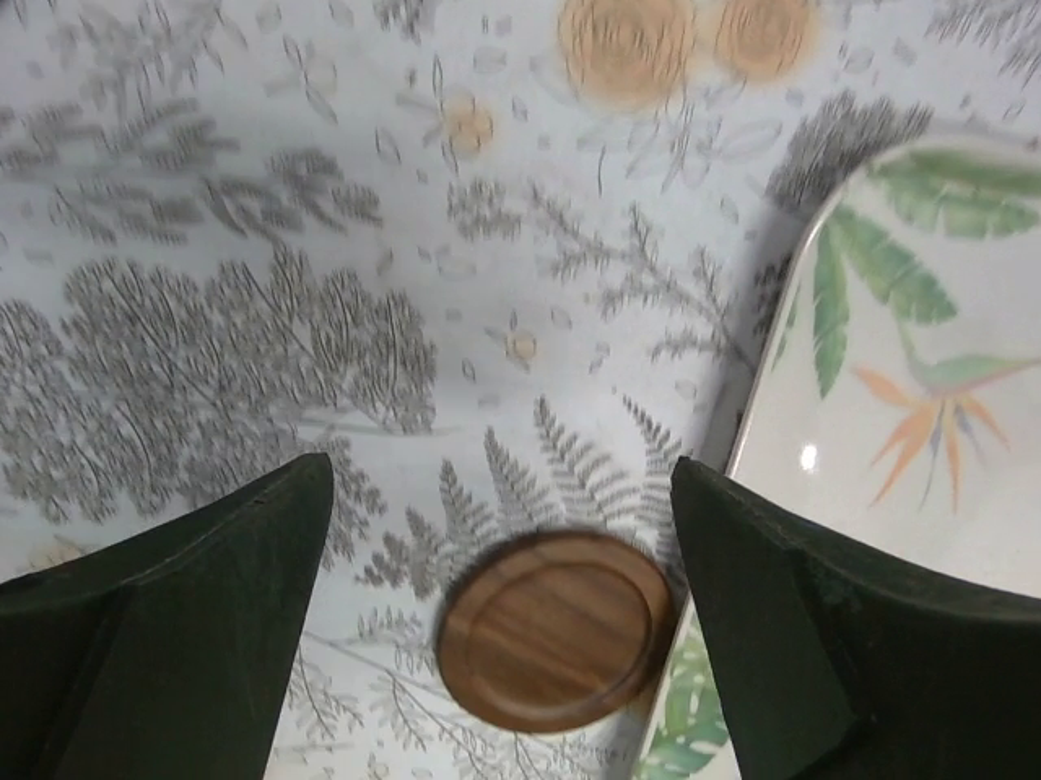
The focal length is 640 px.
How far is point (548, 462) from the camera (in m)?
0.22
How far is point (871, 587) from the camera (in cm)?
7.5
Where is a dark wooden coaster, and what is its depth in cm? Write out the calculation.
Pixel: (555, 634)
Opposite edges: (439, 632), (672, 632)
Span in the image = 672 - 439 = 233 px
Real span ≈ 8.9 cm
Distance = focal length * real span / span in the image = 640 * 8.9 / 233 = 24.4 cm
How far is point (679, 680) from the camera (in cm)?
25.3
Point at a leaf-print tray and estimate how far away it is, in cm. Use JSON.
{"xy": [890, 429], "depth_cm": 23.1}
